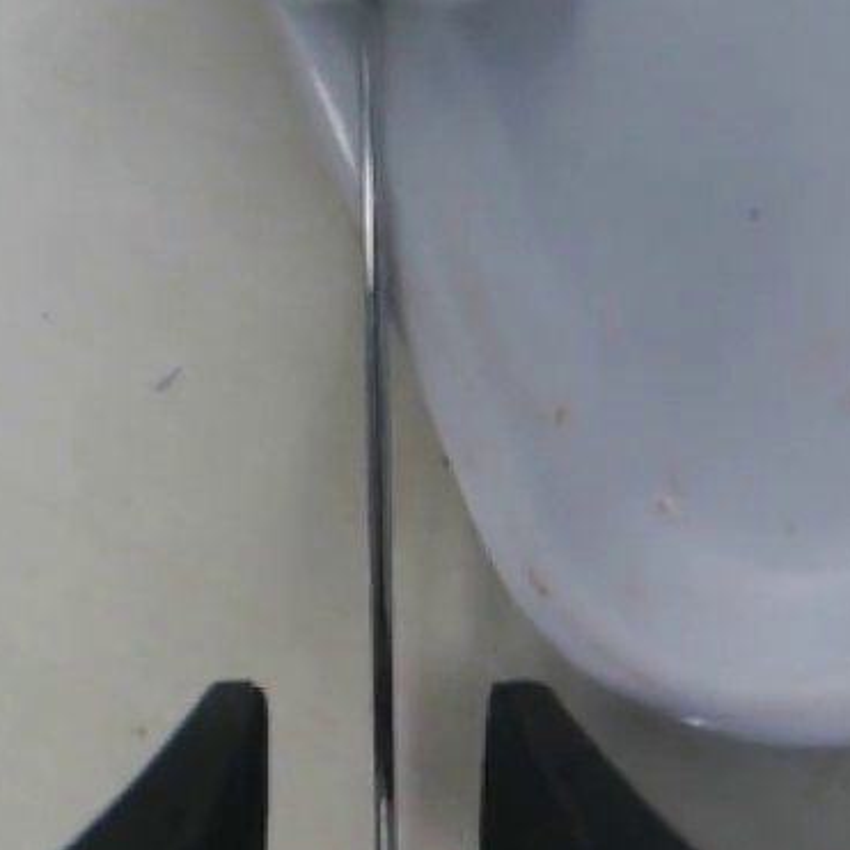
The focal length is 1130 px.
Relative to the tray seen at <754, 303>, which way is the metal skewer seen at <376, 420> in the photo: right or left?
Left.
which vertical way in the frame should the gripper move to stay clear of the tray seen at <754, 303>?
Down.
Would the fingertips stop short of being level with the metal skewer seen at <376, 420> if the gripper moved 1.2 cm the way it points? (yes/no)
Yes.
